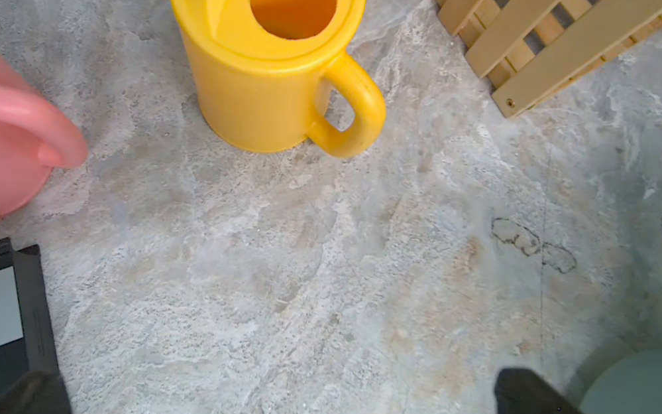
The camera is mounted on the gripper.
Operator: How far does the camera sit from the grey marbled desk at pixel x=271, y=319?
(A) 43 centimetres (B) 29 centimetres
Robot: B
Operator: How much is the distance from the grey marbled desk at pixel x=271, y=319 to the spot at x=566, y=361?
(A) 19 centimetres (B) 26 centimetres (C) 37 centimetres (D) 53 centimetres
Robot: A
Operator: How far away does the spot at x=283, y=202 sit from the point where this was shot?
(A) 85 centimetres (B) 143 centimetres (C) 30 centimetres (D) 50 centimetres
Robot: C
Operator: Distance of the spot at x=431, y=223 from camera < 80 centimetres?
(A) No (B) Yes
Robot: B
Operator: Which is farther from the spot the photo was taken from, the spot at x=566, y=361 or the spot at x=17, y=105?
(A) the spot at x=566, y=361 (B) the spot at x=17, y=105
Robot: A
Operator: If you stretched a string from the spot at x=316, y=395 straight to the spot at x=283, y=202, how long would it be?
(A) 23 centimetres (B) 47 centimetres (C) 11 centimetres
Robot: C
